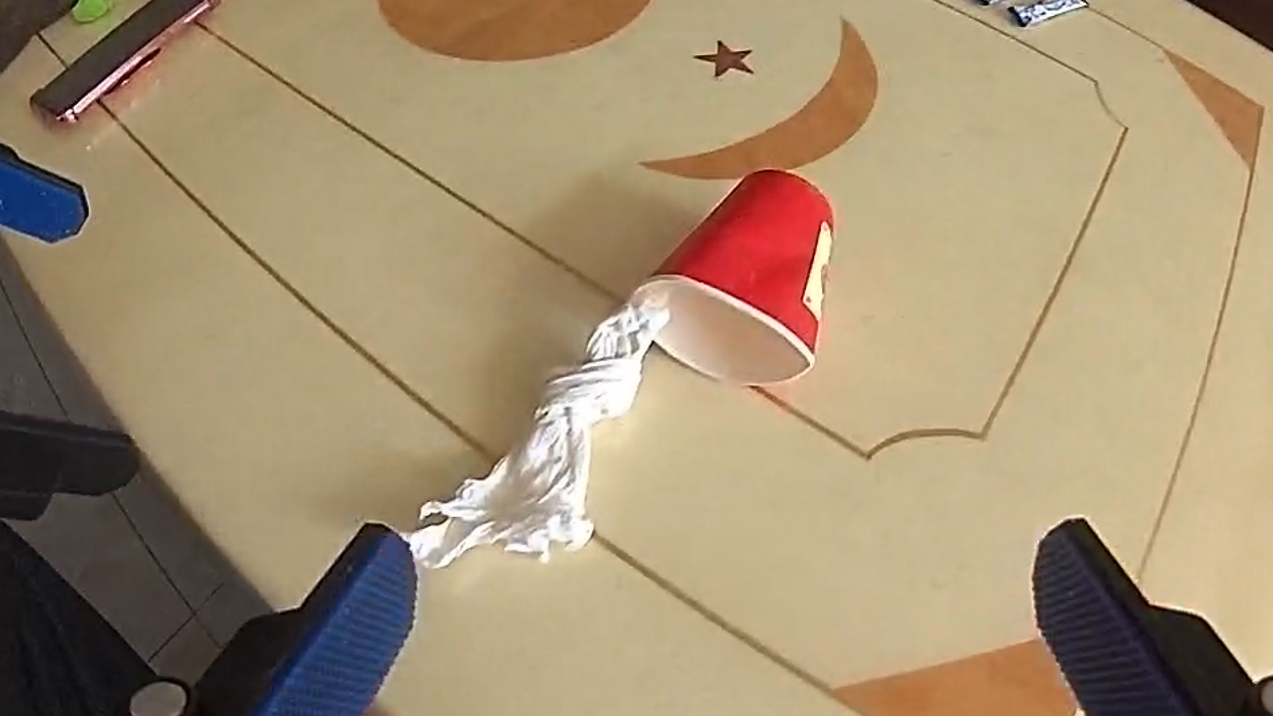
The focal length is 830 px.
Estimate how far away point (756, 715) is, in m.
0.294
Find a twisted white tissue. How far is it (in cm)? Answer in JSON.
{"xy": [526, 502], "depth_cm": 32.2}
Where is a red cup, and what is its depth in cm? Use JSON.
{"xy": [743, 284], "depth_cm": 33.9}
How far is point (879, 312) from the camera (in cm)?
40.8
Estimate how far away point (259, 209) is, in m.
0.418
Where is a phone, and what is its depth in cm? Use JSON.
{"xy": [182, 4], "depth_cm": 50.4}
